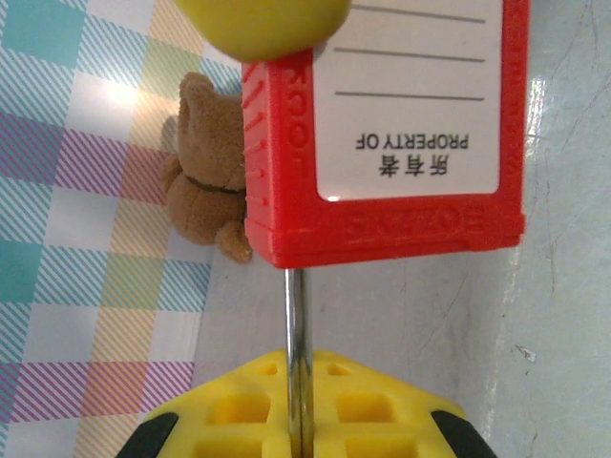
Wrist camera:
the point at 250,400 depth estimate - 7.1 cm
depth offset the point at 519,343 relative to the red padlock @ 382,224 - 14.1 cm
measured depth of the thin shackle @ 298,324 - 5.7 cm
